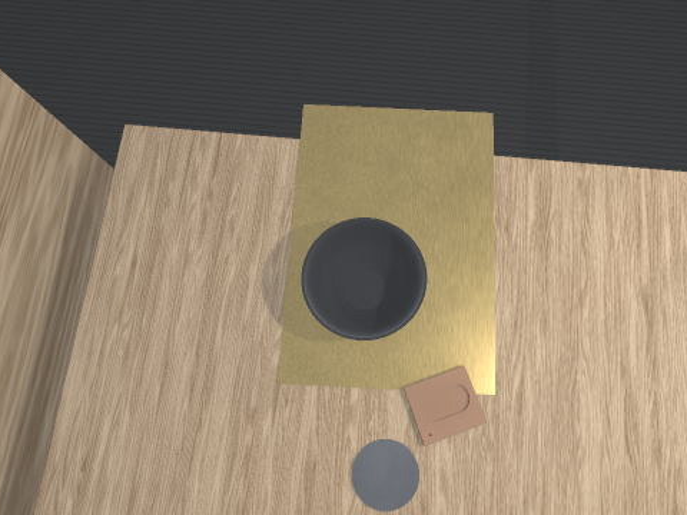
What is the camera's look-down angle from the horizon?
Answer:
75°
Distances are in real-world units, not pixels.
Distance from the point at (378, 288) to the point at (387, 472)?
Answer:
0.24m
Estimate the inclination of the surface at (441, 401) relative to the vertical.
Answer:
90°
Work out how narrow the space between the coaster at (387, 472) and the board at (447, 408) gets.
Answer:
0.02m
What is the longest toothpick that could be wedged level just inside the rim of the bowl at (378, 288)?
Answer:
0.15m
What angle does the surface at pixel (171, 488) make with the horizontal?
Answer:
0°
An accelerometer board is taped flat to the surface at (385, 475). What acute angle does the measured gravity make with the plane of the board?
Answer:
90°
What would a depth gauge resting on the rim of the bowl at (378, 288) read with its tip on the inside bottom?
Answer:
0.08m
